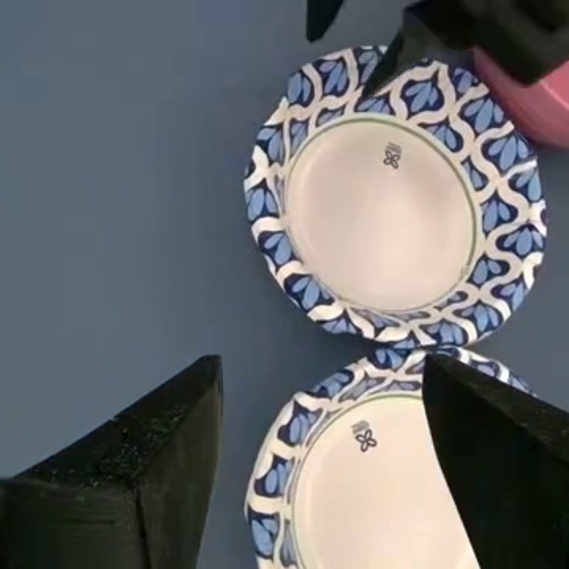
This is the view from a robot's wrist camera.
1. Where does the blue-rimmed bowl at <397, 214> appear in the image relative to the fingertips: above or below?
above
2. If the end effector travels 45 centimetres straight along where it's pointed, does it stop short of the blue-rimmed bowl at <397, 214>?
no
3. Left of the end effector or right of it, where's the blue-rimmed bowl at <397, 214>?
right
